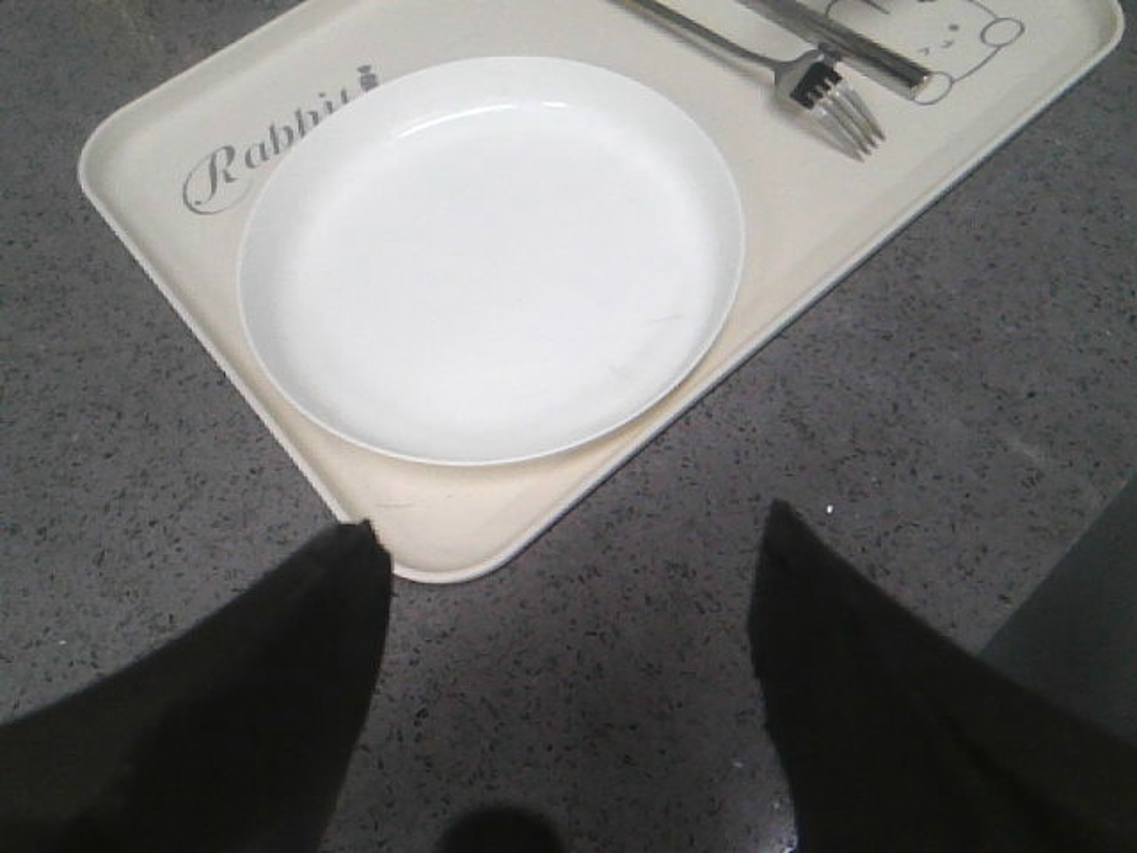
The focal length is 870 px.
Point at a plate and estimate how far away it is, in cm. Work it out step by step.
Pixel: (491, 262)
Opposite edges: (240, 261), (741, 261)
Size in pixels = 741 - 240 = 501 px
Actual size ≈ 18.3 cm
Depth = focal length × actual size / size in pixels = 870 × 18.3 / 501 = 31.8 cm
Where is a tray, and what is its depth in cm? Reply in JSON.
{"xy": [174, 167], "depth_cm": 37.5}
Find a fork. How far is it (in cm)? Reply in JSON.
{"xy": [807, 80], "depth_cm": 35.0}
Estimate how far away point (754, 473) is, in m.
0.288
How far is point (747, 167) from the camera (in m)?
0.351
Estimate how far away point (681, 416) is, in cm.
30.0
